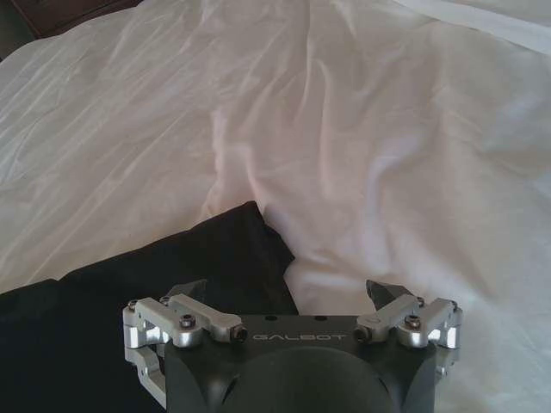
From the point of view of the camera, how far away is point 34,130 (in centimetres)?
67.7

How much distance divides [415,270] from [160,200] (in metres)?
0.301

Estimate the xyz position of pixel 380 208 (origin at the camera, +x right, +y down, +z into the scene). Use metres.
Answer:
(0.097, -0.002, 0.300)

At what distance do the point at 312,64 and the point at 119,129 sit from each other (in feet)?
1.114

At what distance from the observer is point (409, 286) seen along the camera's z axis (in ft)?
0.811

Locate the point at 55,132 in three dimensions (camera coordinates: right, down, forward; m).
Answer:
(-0.414, -0.149, 0.640)

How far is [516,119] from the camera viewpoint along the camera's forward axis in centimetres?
30.8

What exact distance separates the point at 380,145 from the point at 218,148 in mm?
209

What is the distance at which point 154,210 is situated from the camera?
0.407 m

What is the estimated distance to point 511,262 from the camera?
8.82 inches

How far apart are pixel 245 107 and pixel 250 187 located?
0.168m

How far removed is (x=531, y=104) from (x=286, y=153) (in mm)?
243

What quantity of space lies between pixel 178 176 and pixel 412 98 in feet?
0.986

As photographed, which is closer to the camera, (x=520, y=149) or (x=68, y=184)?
(x=520, y=149)

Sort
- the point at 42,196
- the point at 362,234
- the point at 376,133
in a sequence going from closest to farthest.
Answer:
the point at 362,234 → the point at 376,133 → the point at 42,196

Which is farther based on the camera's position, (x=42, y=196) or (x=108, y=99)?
(x=108, y=99)

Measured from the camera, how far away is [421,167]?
31.3 cm

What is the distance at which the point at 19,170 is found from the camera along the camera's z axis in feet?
1.894

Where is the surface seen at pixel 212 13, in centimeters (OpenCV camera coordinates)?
(-14.9, -49.7, 84.0)

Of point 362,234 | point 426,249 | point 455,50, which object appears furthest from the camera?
point 455,50

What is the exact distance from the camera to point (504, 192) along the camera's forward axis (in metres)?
0.261

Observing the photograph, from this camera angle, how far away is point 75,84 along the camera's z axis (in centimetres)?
81.5

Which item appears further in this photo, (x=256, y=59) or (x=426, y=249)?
(x=256, y=59)
